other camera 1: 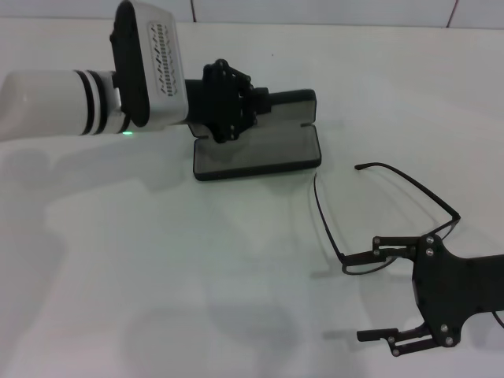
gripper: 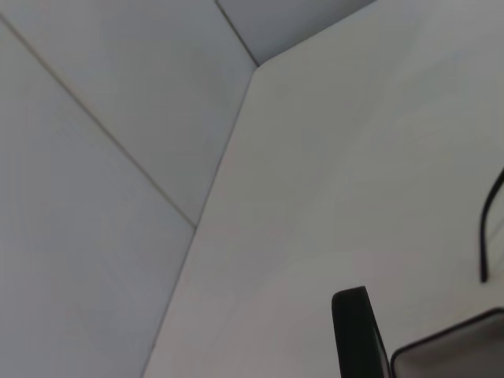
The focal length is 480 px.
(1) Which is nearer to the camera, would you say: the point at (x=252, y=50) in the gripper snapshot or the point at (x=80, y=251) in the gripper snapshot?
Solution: the point at (x=80, y=251) in the gripper snapshot
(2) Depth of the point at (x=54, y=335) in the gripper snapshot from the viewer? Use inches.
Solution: about 13.1 inches
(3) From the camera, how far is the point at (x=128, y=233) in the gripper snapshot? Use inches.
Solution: about 16.5 inches
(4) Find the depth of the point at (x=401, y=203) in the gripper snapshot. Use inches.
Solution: about 14.3 inches
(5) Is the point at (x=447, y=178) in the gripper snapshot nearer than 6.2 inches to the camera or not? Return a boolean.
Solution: false
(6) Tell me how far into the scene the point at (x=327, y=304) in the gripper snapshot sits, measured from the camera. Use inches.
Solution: about 13.1 inches
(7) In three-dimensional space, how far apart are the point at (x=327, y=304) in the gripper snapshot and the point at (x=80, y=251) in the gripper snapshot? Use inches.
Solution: about 7.5 inches
